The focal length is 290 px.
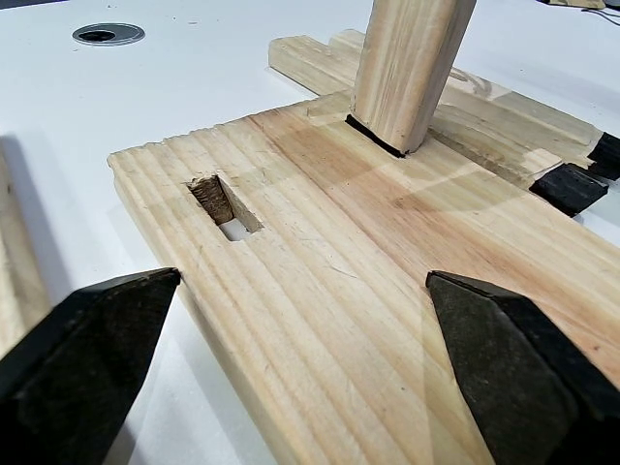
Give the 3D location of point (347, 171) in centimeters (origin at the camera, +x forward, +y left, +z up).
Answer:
(14.0, -1.8, 3.9)

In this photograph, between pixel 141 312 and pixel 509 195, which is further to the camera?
pixel 509 195

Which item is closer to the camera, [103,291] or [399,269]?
[103,291]

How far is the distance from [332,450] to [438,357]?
0.04 metres

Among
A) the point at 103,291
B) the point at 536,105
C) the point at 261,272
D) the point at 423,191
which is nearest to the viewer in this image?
the point at 103,291

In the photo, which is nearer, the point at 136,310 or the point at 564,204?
the point at 136,310

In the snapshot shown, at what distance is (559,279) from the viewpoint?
0.349 ft

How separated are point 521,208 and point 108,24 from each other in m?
0.37

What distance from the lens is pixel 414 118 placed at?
138mm

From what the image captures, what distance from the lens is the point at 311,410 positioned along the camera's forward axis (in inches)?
2.96

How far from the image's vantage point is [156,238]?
0.11 m

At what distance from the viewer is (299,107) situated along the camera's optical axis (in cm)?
17.1

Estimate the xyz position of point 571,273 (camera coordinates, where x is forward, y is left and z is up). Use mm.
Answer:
(108, -96, -7)

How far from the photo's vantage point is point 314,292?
9.1 cm

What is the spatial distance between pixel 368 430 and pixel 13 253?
0.14m

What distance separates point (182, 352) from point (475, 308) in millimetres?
96

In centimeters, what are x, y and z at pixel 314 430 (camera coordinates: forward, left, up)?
(7.4, -0.1, -4.4)

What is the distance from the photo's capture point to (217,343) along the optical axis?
0.08m

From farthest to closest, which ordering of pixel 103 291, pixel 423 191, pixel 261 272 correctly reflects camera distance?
pixel 423 191 → pixel 261 272 → pixel 103 291

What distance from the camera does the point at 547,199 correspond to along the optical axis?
150 millimetres

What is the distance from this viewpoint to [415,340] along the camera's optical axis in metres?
0.09

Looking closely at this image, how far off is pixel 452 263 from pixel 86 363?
0.11m

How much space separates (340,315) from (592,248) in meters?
0.11
